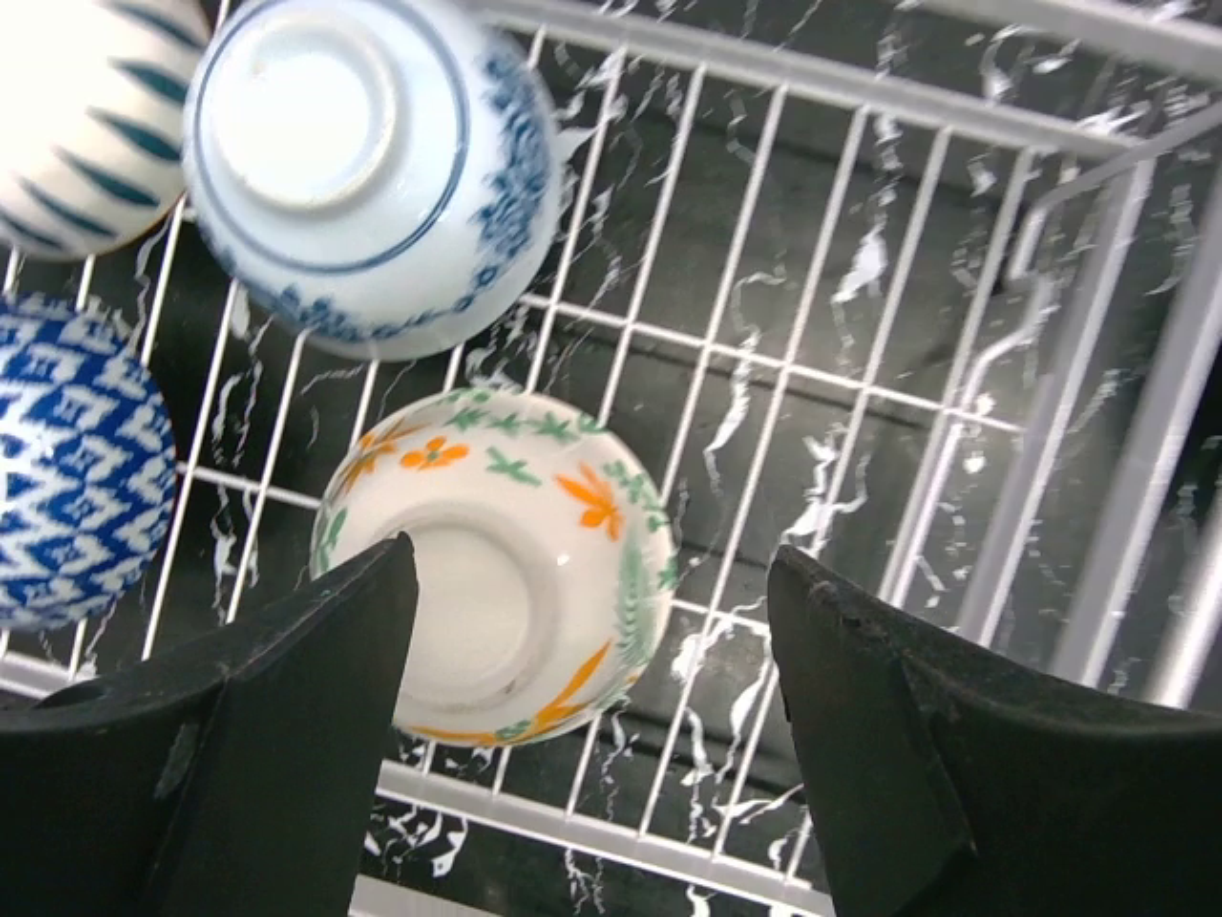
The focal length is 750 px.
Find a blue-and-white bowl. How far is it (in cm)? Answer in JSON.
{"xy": [363, 172], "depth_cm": 18.6}
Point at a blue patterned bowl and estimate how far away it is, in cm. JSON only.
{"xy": [77, 459], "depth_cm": 22.4}
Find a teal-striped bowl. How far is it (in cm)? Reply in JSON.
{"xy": [77, 86], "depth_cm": 20.5}
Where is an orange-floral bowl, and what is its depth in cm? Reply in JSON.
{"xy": [501, 574], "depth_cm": 19.1}
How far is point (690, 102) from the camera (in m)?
0.265
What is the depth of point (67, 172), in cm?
21.2
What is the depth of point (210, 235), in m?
0.211
